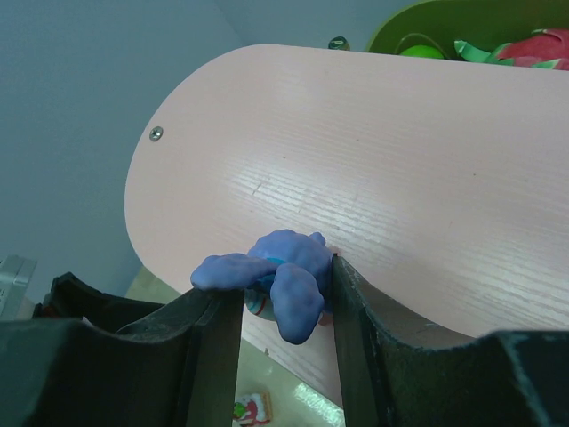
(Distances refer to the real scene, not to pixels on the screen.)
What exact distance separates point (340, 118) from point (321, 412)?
0.44 meters

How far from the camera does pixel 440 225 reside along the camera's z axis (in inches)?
6.23

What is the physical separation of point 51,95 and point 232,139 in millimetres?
469

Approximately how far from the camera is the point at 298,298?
118 millimetres

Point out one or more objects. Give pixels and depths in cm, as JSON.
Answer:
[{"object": "green bin", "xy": [462, 21], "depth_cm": 44.6}, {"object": "bunny", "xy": [284, 267], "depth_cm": 12.5}, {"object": "screw", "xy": [156, 133], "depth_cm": 27.1}]

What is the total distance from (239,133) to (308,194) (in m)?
0.07

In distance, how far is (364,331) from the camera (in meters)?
0.07

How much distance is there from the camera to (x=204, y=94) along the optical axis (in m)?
0.26

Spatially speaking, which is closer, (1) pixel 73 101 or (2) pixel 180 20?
(1) pixel 73 101

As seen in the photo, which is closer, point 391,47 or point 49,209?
point 391,47

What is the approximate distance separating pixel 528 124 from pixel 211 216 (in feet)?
0.57

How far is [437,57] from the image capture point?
0.48 metres

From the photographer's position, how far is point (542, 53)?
376 mm

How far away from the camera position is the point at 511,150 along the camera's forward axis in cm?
15.5

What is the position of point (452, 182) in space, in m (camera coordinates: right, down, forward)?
(0.075, -0.017, 0.162)

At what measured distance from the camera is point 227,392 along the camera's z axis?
3.70 inches

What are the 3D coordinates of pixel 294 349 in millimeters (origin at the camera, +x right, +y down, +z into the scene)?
(2, 64, 173)

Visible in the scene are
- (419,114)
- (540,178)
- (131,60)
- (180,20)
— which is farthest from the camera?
(180,20)
